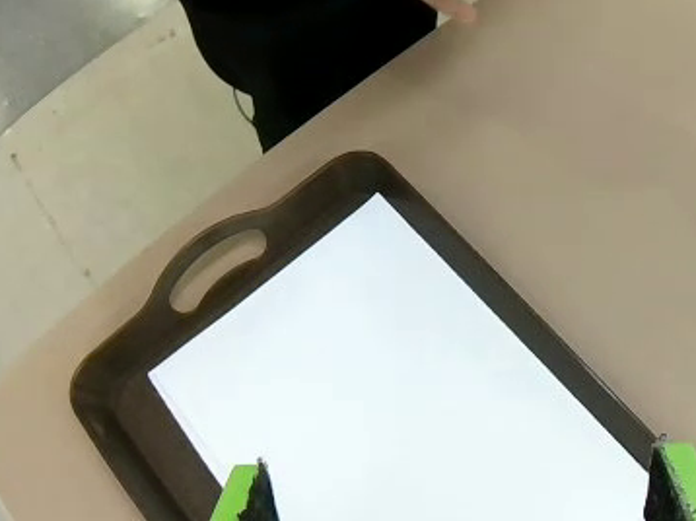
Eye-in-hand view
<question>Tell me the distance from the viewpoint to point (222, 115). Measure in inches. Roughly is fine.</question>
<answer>65 in</answer>
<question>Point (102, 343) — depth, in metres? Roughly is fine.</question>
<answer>0.51 m</answer>
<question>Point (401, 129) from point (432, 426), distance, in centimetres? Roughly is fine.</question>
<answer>23 cm</answer>
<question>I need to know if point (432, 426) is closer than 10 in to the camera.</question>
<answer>no</answer>
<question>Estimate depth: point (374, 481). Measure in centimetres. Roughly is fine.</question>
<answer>45 cm</answer>
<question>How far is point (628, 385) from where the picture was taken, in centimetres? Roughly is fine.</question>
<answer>46 cm</answer>
